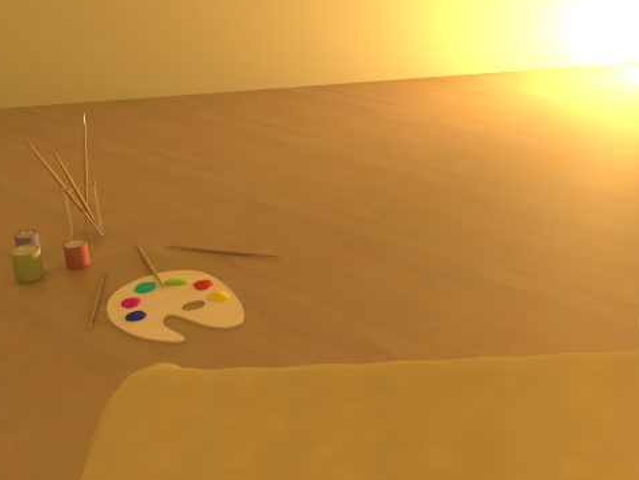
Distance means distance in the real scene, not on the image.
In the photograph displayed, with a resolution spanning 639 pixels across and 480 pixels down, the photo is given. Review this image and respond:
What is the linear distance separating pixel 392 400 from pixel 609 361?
281 millimetres

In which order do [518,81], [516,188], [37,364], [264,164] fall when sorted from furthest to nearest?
[518,81] > [264,164] > [516,188] > [37,364]

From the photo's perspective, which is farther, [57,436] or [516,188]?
[516,188]

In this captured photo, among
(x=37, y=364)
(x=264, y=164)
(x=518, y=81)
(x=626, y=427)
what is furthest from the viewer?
(x=518, y=81)

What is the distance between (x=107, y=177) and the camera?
359 cm

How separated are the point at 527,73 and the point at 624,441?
301 centimetres

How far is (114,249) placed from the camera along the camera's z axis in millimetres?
3075

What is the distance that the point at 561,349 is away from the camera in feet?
7.96

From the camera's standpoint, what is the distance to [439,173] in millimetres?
3398

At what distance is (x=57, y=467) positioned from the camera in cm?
216

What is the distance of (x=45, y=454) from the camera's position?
2.20 m

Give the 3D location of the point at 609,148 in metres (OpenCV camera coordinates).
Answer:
(0.83, -0.26, 3.48)

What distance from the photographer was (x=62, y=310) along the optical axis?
2763mm

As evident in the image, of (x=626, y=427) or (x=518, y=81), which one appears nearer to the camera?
(x=626, y=427)

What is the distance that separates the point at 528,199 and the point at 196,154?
3.58 feet

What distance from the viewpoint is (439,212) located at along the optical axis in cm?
313

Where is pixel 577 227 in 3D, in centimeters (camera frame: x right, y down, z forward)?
(63, -3, 298)

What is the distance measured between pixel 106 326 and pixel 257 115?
154cm

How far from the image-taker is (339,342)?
8.27 ft

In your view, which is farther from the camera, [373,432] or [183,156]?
[183,156]

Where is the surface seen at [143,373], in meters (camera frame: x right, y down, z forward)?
(-0.23, 0.18, 1.59)

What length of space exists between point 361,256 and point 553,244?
0.46 metres

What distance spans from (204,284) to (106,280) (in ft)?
0.88
